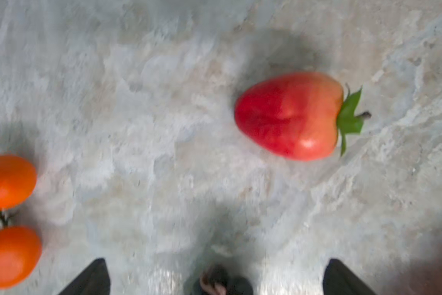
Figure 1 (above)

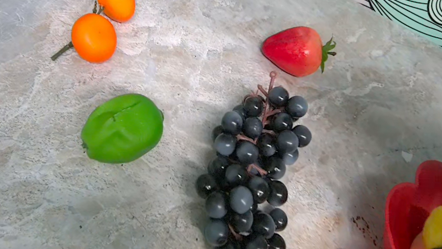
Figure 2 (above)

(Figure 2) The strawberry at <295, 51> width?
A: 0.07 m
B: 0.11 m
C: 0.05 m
A
